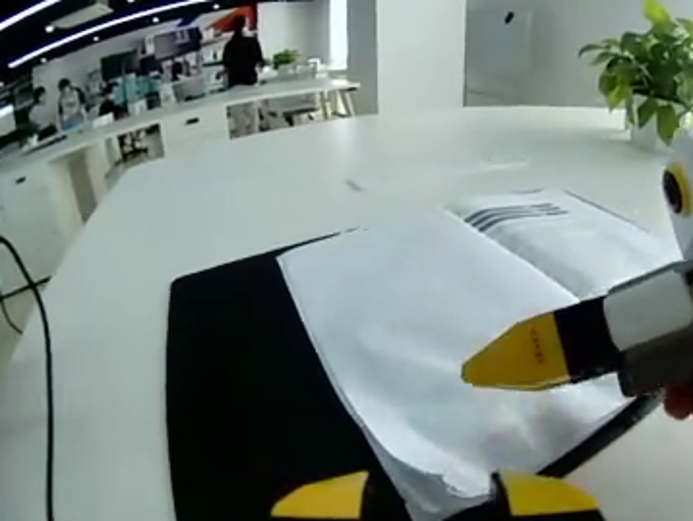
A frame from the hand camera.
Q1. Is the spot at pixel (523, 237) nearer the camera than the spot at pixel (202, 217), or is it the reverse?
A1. the spot at pixel (523, 237)

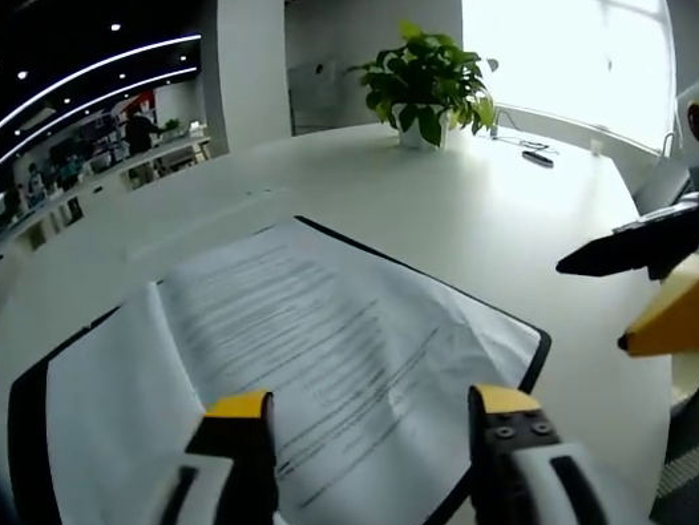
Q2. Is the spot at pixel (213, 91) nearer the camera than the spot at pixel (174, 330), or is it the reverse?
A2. the spot at pixel (174, 330)

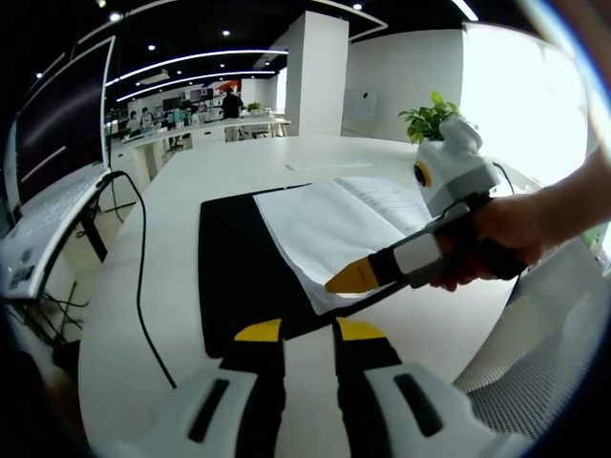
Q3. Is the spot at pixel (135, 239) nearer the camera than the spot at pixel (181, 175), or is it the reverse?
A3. the spot at pixel (135, 239)

